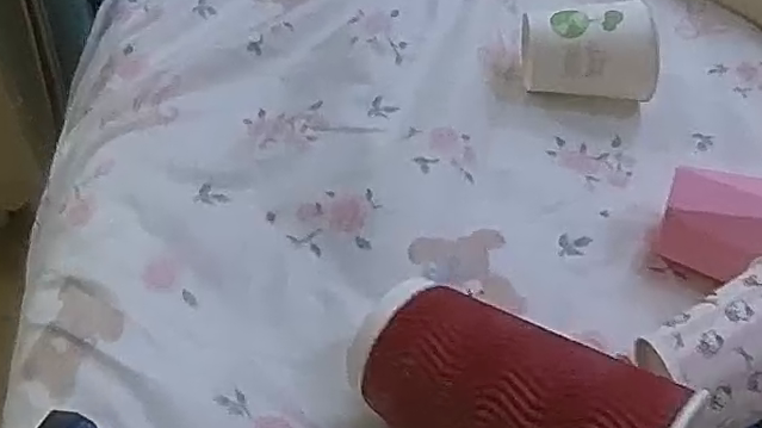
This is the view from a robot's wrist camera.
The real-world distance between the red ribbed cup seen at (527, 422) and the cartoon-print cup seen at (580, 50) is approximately 26.2 centimetres.
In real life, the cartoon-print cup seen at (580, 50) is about 8.4 centimetres long.
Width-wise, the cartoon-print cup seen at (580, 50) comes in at 5.7 centimetres.
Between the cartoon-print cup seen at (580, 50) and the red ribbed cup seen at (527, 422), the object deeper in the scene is the cartoon-print cup.
